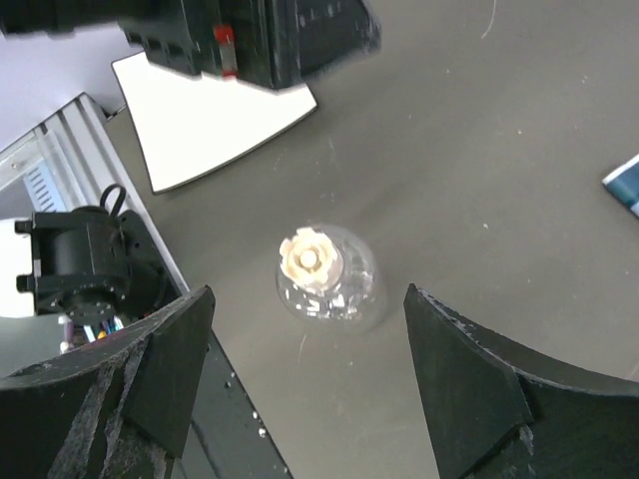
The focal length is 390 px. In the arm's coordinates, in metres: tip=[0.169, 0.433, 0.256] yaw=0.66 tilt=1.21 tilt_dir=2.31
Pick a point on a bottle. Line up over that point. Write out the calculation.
Bottle: at (329, 281)
Where the gripper would land: (365, 344)
Error right in the picture: about -0.004 m
Error up in the picture: about 0.022 m
Picture right, in the arm's axes = (cos(yaw), sin(yaw)) = (cos(0.66), sin(0.66)) = (0.790, 0.613)
Picture up, in the arm's axes = (-sin(yaw), cos(yaw)) = (-0.613, 0.790)
Move = error right * picture right + error up * picture up = -0.004 * (0.790, 0.613) + 0.022 * (-0.613, 0.790) = (-0.017, 0.015) m
New position = tip + move = (0.169, 0.433) + (-0.017, 0.015) = (0.152, 0.448) m
Length of the move = sqrt((-0.017)^2 + 0.015^2) = 0.023 m
Lined up to begin with (within 0.02 m)? 0.023 >= 0.02, so no
